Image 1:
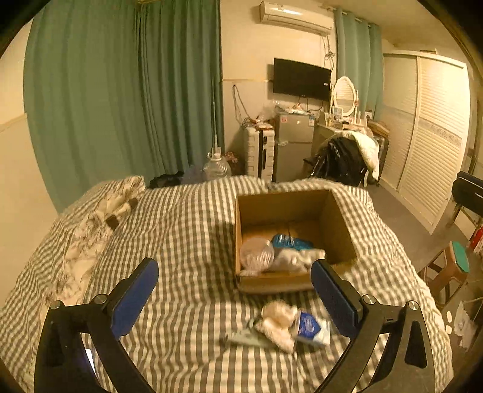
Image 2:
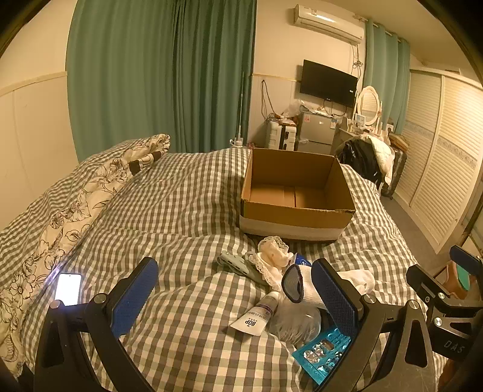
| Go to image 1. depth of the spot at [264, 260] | 0.32 metres |
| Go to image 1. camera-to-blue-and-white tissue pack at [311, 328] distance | 0.23 metres |
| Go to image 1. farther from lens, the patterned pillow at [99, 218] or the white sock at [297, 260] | The patterned pillow |
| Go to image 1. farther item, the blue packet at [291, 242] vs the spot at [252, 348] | The blue packet at [291, 242] |
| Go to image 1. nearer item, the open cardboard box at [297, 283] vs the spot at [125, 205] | The open cardboard box at [297, 283] |
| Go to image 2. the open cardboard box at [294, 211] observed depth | 0.30 metres |
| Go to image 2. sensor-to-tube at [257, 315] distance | 0.18 metres |
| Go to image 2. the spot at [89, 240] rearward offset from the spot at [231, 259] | 0.10 metres |
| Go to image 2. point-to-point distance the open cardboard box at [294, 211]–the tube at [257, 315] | 0.18 metres |
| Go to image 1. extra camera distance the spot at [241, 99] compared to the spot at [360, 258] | 1.50 metres |
